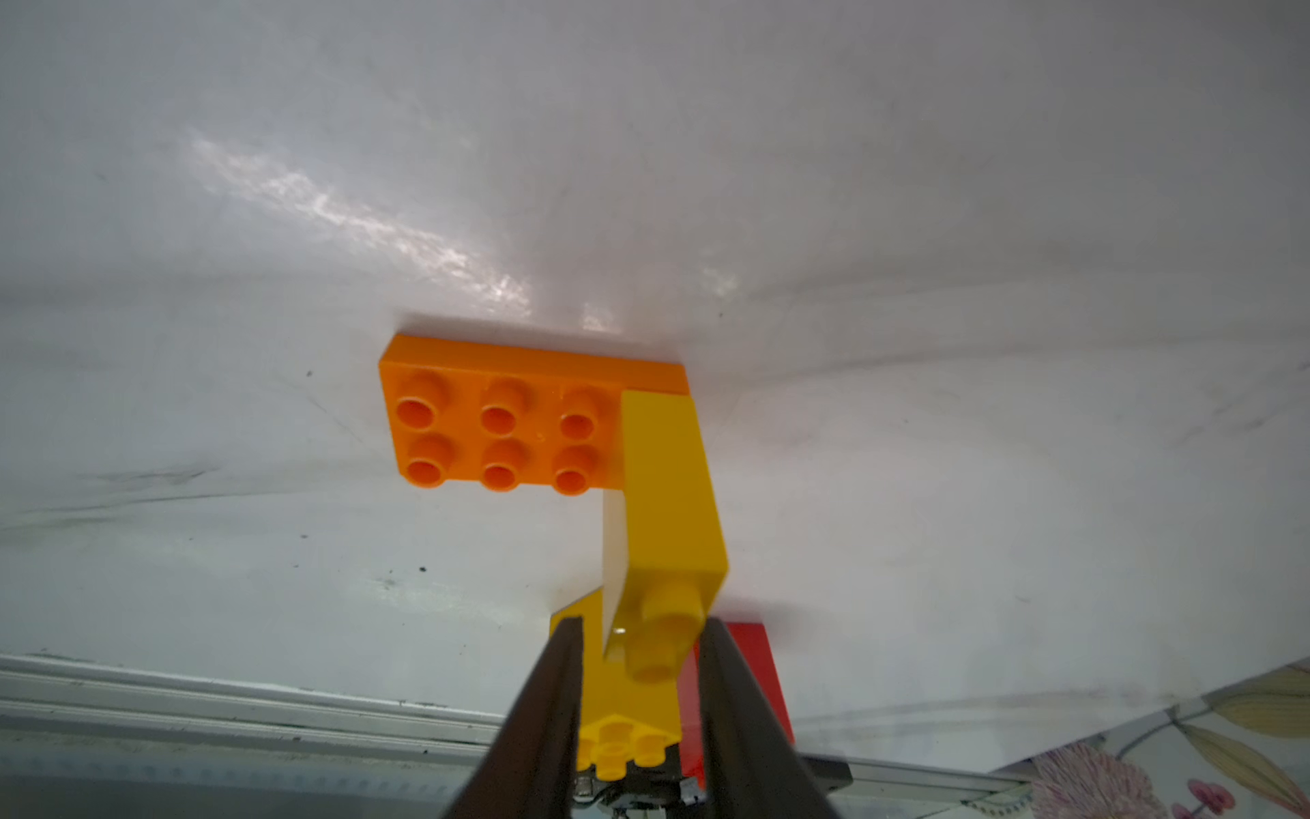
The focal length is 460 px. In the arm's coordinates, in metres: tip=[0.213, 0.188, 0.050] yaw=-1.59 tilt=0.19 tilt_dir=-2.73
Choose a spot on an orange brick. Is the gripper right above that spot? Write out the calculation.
Orange brick: at (497, 440)
Spot straight below the gripper: (630, 482)
Gap right in the image ≈ -0.030 m
Gap up in the image ≈ 0.028 m
Image right, in the arm's axes = (cos(yaw), sin(yaw)) = (cos(-1.59), sin(-1.59)) = (-0.019, -1.000)
Image up, in the arm's axes = (-sin(yaw), cos(yaw)) = (1.000, -0.019)
Move = gap right · image right + gap up · image up = -0.030 · (-0.019, -1.000) + 0.028 · (1.000, -0.019) = (0.029, 0.029) m
New position = tip + move = (0.213, 0.188) + (0.029, 0.029) = (0.242, 0.217) m
Distance to move = √(0.029² + 0.029²) = 0.041 m
Lined up (within 0.02 m)? 0.041 ≥ 0.02, so no
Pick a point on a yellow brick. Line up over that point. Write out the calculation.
Yellow brick: at (670, 489)
Spot straight below the gripper: (630, 482)
Gap right in the image ≈ 0.005 m
Gap up in the image ≈ 0.037 m
Image right, in the arm's axes = (cos(yaw), sin(yaw)) = (cos(-1.59), sin(-1.59)) = (-0.019, -1.000)
Image up, in the arm's axes = (-sin(yaw), cos(yaw)) = (1.000, -0.019)
Move = gap right · image right + gap up · image up = 0.005 · (-0.019, -1.000) + 0.037 · (1.000, -0.019) = (0.037, -0.006) m
New position = tip + move = (0.213, 0.188) + (0.037, -0.006) = (0.250, 0.182) m
Distance to move = √(0.037² + (-0.006)²) = 0.037 m
Lined up before moving (within 0.02 m)? 0.037 ≥ 0.02, so no
